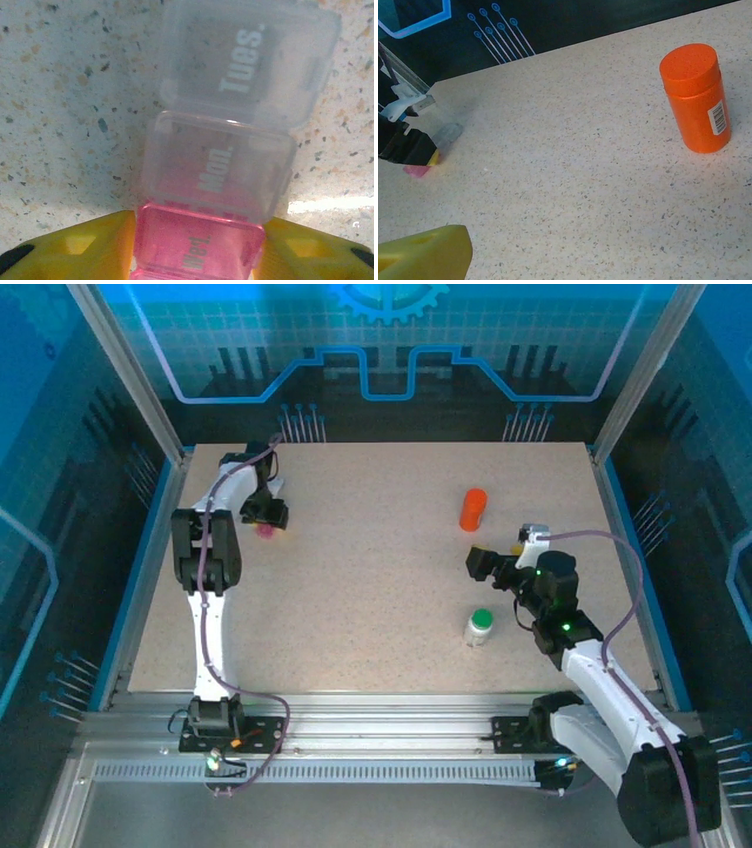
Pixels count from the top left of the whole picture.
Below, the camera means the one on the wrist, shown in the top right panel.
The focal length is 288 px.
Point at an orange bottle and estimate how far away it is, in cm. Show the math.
Pixel: (697, 97)
Opposite edges: (670, 105), (724, 93)
Apparent size = √((724 − 670)² + (105 − 93)²) = 55 px
Physical size ≈ 5.0 cm
Depth = focal length × physical size ÷ apparent size = 288 × 5.0 ÷ 55 = 26.2 cm
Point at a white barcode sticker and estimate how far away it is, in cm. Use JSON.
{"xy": [717, 119], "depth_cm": 27.5}
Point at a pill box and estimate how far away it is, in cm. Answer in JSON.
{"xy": [445, 133], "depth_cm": 58.7}
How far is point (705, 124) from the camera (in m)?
0.276
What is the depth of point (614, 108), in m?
0.423
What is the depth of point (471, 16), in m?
0.622
